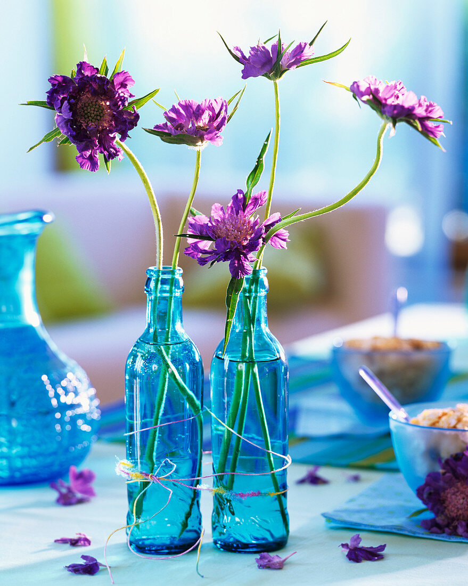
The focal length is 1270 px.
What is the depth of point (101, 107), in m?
0.799
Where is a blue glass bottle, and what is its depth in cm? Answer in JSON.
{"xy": [163, 405], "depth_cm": 85.0}
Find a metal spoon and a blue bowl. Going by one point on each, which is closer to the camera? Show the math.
Metal spoon: at (383, 392), depth ≈ 105.5 cm
Blue bowl: at (392, 374), depth ≈ 128.6 cm
Comparison: 105.5 < 128.6
Closer to the camera: metal spoon
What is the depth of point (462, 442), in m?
0.923
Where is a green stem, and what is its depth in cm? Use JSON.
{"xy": [273, 168], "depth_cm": 83.8}
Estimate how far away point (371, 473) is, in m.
1.103
